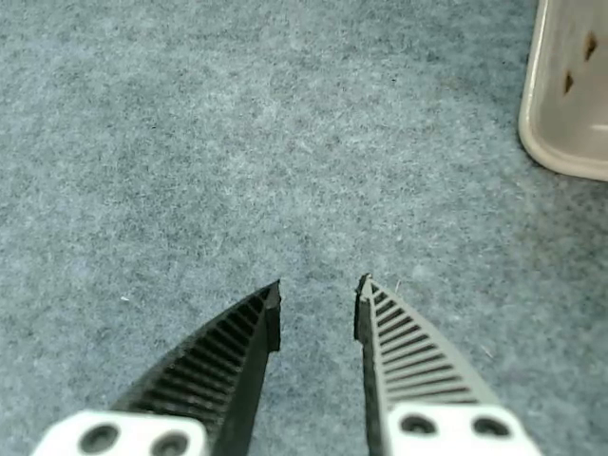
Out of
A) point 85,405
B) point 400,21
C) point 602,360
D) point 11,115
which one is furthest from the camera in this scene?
point 11,115

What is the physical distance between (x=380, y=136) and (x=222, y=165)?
6.2 centimetres

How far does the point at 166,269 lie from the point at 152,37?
4.24 inches

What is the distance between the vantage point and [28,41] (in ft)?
0.681

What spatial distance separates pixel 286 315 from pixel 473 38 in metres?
0.126

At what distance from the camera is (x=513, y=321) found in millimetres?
134

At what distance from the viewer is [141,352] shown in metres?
0.153

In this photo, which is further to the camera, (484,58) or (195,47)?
(195,47)

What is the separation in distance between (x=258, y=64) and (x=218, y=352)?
0.418 feet

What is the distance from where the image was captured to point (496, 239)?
0.466 ft

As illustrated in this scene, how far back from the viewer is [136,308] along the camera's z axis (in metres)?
0.158

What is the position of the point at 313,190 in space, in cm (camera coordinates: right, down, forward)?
(0.3, -1.4, 15.9)

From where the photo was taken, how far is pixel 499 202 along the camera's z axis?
0.476 ft

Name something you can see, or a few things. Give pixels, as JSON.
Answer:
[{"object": "basket", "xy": [570, 105]}]

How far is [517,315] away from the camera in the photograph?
134 mm

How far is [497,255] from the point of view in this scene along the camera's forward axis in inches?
5.53

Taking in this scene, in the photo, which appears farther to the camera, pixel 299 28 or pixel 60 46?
pixel 60 46

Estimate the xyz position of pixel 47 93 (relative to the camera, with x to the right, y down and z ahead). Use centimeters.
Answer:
(-11.6, -6.2, 19.6)
